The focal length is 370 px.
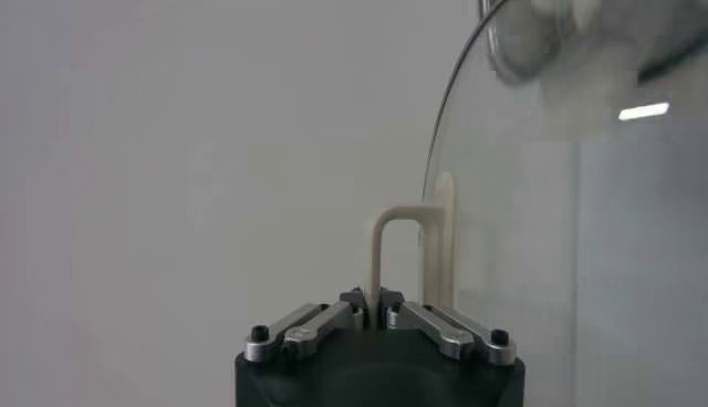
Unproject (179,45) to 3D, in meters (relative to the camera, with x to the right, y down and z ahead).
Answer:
(-0.262, -0.237, 0.538)

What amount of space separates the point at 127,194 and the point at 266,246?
0.225 meters

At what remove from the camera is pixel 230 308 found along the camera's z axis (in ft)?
1.918

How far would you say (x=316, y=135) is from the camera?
0.568m

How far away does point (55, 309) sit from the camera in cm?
55.3

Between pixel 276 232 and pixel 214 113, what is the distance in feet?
0.674

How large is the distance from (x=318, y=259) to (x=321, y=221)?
60 millimetres

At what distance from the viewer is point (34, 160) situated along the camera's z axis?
53.9 cm

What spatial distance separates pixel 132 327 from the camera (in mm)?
576

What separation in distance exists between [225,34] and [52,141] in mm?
304

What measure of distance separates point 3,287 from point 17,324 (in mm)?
61

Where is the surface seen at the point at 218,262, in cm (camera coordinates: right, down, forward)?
(-21.9, 9.2, 57.9)

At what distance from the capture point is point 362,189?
1.888 feet

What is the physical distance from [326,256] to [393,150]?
19.6 cm

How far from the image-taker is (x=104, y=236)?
22.12 inches

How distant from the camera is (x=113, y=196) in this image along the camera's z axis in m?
0.556

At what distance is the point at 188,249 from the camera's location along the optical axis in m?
0.570

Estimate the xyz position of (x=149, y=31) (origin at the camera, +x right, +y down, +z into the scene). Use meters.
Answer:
(-0.306, -0.258, 0.535)
